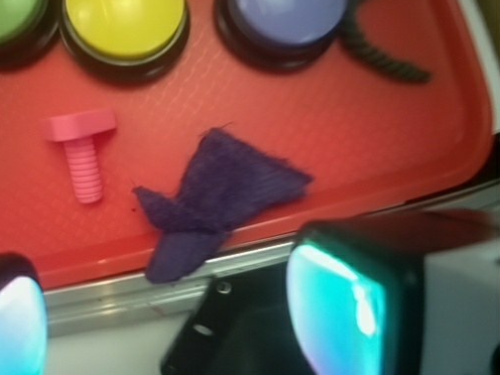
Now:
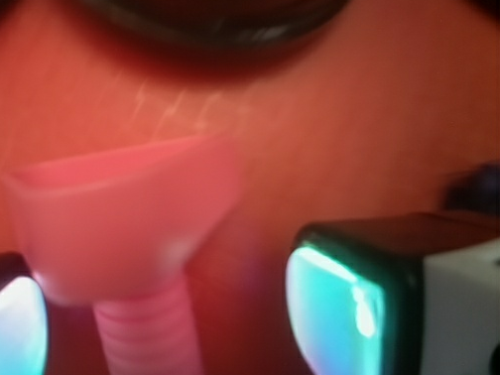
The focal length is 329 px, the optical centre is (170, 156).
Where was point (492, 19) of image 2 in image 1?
[254, 67]
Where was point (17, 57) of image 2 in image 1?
[51, 66]
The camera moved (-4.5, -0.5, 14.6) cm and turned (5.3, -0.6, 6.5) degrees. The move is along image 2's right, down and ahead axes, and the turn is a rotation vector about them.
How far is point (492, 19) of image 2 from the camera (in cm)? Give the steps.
Match in image 1: (254, 67)
Lens distortion: too large to triangulate
Estimated depth ≈ 8.9 cm
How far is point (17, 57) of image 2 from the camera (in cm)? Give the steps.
Match in image 1: (51, 66)
Lens distortion: small
Corrected for the turn = (51, 66) rotated by (-5.3, 0.6, -6.5) degrees = (50, 112)
Disparity in y = 112 - 57 = 55 px
Pixels from centre = 112 - 156 = -44 px
Depth = (focal length * move down - pixels from centre * move ahead) / disparity = (329 * (-0.5) - (-44) * 14.6) / 55 = (-164.5 - (-642.4)) / 55 = 477.9 / 55 = 8.7 cm
